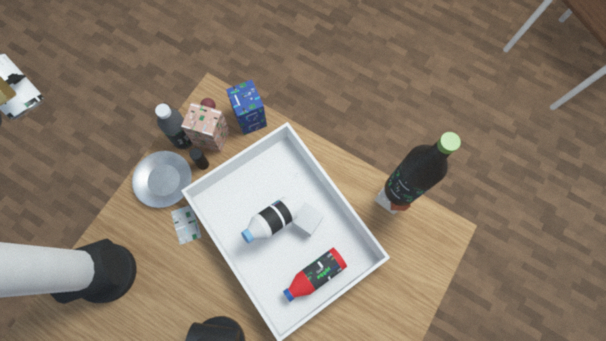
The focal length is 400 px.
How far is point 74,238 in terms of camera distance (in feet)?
5.846

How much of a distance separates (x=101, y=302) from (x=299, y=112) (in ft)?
4.271

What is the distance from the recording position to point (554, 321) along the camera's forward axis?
171.7 cm

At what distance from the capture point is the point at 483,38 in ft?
6.965

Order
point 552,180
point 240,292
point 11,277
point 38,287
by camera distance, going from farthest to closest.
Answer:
point 552,180, point 240,292, point 38,287, point 11,277

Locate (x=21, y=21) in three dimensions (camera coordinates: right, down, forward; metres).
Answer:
(-1.475, -0.777, 2.101)

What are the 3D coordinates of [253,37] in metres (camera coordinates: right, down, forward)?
(-0.260, -0.695, 2.099)

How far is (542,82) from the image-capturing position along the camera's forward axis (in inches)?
80.78

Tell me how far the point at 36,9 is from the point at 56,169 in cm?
92.0

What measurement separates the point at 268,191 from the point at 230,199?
9.6cm

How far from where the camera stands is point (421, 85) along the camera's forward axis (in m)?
2.035

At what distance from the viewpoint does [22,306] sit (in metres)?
1.696

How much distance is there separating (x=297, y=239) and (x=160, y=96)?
1.343 metres

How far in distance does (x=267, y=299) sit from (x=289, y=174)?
1.009 ft

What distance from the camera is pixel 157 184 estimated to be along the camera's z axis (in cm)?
100.7

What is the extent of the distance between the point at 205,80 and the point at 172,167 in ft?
0.855

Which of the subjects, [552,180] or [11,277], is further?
[552,180]

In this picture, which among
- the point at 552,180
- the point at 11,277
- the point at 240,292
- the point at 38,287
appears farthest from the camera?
the point at 552,180

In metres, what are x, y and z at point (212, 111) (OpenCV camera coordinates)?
(-0.211, -0.137, 0.938)

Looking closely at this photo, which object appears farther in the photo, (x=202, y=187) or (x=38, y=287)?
(x=202, y=187)

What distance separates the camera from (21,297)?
5.599ft

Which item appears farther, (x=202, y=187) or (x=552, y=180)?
(x=552, y=180)

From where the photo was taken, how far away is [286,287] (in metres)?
0.941
